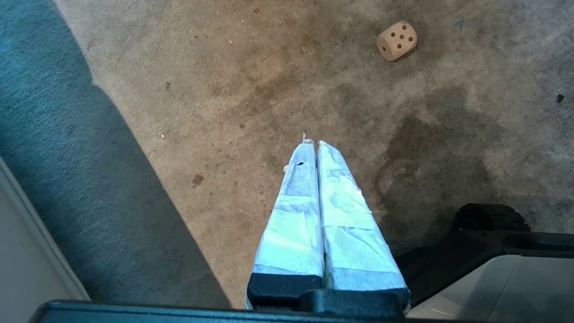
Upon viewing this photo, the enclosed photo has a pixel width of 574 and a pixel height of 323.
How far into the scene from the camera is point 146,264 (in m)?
0.61

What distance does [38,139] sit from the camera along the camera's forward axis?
1.906ft

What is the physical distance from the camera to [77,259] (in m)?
0.62

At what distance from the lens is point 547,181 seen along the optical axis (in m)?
0.56

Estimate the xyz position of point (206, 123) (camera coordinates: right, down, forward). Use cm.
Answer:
(-15.9, -8.5, 56.7)

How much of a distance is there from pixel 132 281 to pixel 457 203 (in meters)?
0.69

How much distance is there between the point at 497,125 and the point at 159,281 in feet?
2.46

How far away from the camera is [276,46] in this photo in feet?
1.78

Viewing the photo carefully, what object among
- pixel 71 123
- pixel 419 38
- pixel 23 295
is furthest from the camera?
pixel 71 123

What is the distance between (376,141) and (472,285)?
0.28 metres

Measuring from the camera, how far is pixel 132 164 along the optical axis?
1.915ft

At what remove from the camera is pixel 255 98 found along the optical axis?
55.7cm

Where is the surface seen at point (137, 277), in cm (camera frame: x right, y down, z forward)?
(-32.1, 23.5, 61.8)

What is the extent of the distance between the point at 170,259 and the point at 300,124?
0.39m

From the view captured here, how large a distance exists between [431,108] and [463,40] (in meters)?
0.13

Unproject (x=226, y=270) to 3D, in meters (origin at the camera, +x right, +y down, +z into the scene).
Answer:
(-0.129, 0.218, 0.611)

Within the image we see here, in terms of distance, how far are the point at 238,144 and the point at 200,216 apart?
0.555 feet

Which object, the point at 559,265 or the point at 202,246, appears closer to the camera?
the point at 559,265

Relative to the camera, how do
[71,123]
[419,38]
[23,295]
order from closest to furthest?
1. [23,295]
2. [419,38]
3. [71,123]

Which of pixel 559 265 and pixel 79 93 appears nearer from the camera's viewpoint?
pixel 559 265

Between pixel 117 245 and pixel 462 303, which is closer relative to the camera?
pixel 462 303

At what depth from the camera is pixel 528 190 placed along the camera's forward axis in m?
0.56

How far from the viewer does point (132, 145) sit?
57.8 cm
